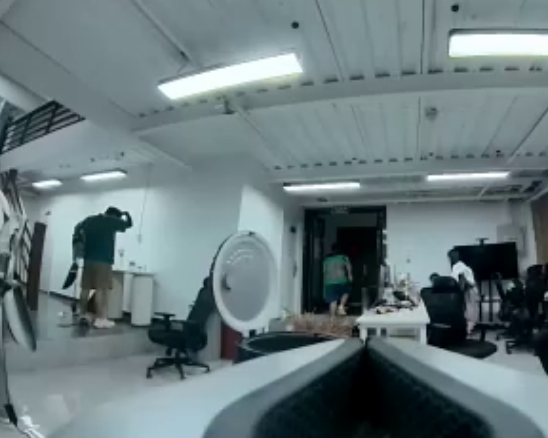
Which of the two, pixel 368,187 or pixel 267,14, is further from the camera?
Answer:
pixel 368,187
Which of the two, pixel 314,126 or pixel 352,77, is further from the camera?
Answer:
pixel 314,126
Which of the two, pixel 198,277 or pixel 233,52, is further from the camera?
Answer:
pixel 198,277
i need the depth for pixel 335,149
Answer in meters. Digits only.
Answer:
3.79
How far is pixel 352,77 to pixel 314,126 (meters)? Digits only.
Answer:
0.99
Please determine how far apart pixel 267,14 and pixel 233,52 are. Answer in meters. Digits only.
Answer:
0.52
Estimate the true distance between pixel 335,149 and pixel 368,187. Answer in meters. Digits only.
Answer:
1.14
